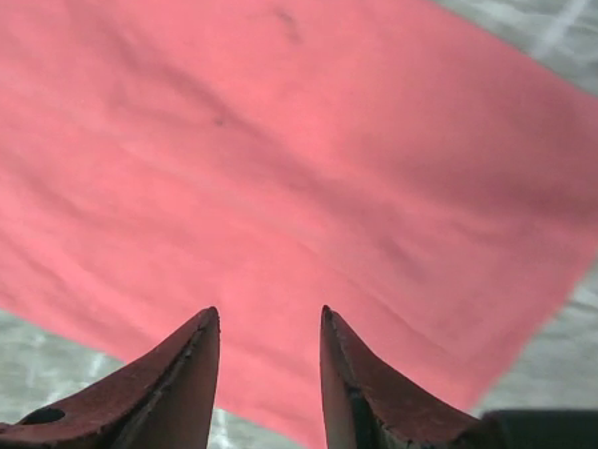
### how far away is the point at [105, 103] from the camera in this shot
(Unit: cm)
about 24 cm

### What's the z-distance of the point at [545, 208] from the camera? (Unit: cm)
about 23 cm

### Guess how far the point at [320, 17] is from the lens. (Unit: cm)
about 21 cm

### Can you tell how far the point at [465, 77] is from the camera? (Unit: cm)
about 21 cm

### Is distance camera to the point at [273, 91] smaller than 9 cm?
no

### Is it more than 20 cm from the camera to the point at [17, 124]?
yes

